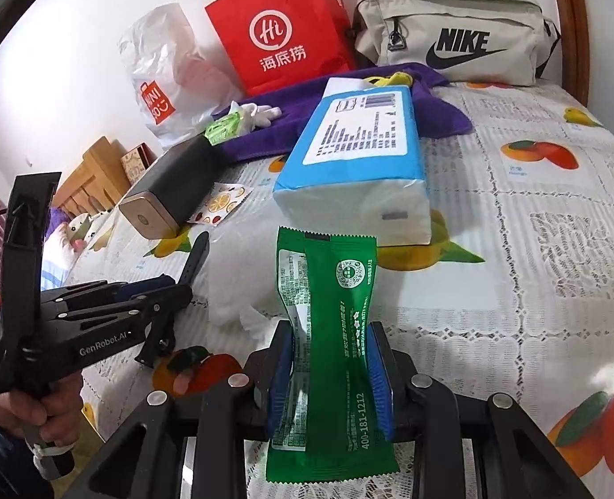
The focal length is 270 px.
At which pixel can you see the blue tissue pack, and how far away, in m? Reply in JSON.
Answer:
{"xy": [360, 153], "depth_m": 0.151}

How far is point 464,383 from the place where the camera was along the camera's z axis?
0.331 ft

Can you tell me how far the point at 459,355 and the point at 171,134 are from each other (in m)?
0.679

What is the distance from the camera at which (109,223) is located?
43.8 cm

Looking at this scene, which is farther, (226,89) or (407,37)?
(226,89)

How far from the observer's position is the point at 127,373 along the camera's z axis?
0.576 ft

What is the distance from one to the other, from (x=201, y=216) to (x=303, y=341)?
0.220 metres

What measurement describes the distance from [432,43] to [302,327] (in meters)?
0.451

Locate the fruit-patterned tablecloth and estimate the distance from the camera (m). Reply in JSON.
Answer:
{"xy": [546, 268], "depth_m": 0.116}

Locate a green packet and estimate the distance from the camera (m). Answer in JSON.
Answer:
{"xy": [331, 339], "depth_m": 0.116}

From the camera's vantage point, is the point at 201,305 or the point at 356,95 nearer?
the point at 201,305

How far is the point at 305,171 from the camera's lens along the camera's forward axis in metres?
0.159

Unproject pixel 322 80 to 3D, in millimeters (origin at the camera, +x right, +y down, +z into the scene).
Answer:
(22, -295, 411)

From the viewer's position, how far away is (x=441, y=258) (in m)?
0.151

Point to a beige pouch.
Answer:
(453, 37)

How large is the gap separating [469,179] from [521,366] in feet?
0.495

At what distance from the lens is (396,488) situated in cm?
8.2

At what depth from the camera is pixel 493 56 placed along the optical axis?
27.4 centimetres

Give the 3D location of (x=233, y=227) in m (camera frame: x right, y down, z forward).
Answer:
(-0.069, -0.021, 0.250)

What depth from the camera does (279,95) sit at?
0.445 meters

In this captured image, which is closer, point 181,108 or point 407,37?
point 407,37
